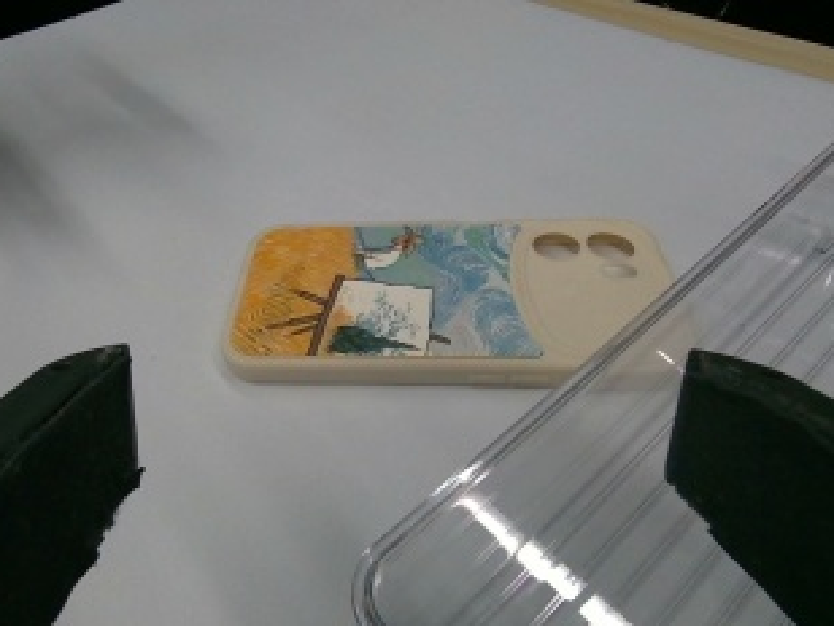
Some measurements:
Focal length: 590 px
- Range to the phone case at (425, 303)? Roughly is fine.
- 22 cm
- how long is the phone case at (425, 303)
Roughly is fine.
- 15 cm
